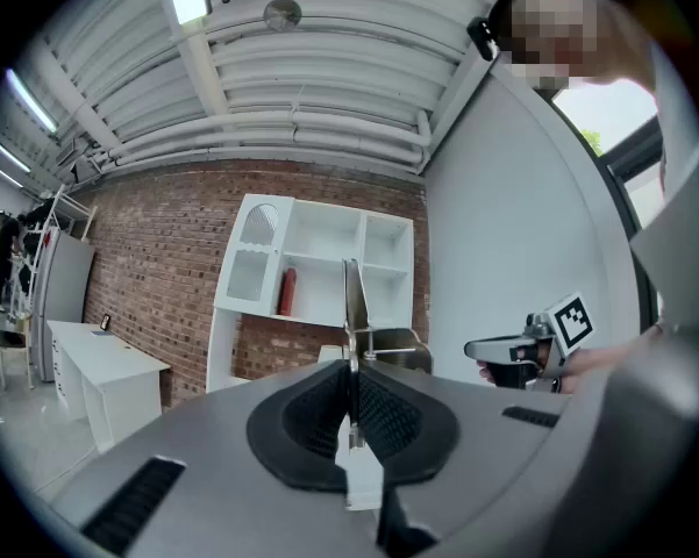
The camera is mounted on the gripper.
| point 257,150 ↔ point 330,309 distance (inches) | 54.8 |
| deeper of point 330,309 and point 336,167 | point 336,167 |
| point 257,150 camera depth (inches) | 45.0 |
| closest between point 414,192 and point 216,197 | point 216,197 |
